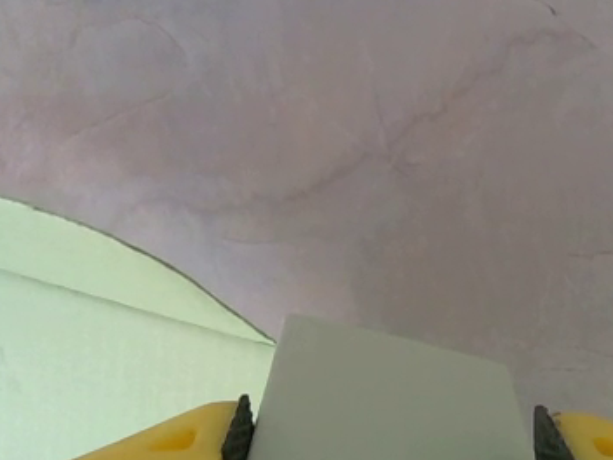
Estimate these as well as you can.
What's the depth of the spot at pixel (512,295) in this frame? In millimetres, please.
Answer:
The depth is 192 millimetres.
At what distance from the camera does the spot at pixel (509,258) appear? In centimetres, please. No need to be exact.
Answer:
Roughly 19 centimetres from the viewpoint.
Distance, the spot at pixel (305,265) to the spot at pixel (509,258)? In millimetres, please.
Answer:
Roughly 87 millimetres.
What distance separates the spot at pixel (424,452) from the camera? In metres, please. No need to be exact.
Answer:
The spot at pixel (424,452) sits about 0.09 metres away.
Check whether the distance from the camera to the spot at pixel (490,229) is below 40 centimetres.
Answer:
yep
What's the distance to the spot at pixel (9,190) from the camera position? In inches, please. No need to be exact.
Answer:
Depth: 18 inches.
